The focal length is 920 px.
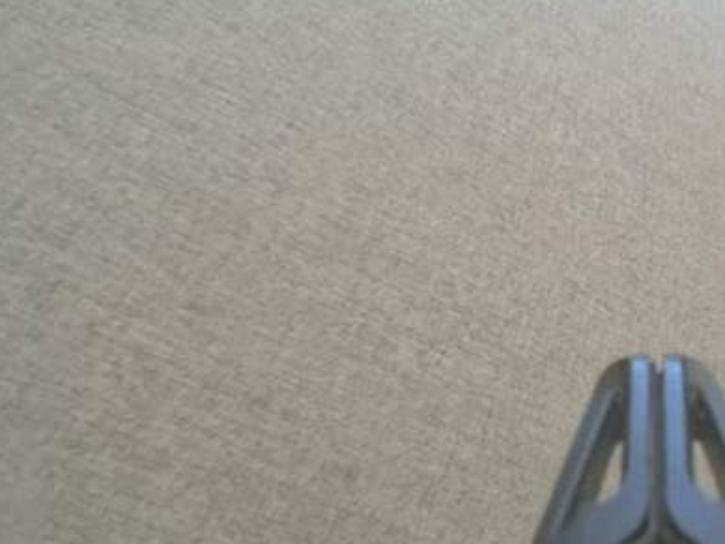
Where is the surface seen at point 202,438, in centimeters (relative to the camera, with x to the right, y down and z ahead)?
(-2.7, 3.0, 18.0)

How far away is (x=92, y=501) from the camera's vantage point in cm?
16.8

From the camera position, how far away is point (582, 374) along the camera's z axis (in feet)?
0.713

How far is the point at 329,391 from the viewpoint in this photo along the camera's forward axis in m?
0.193

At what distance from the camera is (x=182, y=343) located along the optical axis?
0.190 meters

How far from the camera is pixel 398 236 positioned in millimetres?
222

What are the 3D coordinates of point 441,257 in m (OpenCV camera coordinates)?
(0.019, -0.004, 0.224)

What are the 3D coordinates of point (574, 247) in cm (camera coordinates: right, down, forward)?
(5.5, -0.7, 24.2)

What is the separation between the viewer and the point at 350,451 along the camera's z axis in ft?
0.614

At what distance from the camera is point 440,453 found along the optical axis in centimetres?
19.2

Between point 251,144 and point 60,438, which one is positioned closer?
point 60,438

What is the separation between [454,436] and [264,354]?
0.136ft

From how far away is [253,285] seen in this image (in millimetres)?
202

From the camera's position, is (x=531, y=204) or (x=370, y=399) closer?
(x=370, y=399)

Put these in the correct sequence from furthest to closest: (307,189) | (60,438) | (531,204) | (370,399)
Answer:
(531,204) > (307,189) > (370,399) > (60,438)

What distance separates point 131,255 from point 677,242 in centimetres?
14.7

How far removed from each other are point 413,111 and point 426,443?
3.81 inches

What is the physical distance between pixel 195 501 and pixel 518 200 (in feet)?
0.377

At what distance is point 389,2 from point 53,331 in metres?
0.144

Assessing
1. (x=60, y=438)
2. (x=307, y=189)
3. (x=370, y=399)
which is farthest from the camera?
(x=307, y=189)

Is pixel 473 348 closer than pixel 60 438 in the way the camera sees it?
No

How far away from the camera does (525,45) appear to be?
29.2 centimetres

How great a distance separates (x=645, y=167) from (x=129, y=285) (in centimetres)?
15.7
